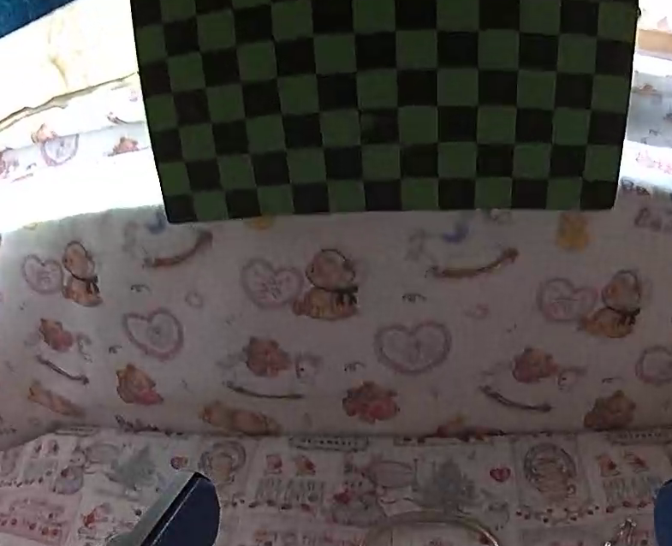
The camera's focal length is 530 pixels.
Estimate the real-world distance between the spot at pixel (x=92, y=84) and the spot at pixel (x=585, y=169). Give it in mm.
My estimate is 200 millimeters.
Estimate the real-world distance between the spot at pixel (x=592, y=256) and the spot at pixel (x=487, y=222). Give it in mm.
My estimate is 49 millimeters.
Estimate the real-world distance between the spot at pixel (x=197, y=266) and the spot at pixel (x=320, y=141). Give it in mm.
My estimate is 91 millimeters.
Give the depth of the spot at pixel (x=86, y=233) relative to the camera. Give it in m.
0.236 meters, roughly.
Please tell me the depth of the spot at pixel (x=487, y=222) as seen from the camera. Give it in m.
That's 0.207 meters.
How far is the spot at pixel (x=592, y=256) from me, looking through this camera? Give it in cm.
20.5 centimeters or so.
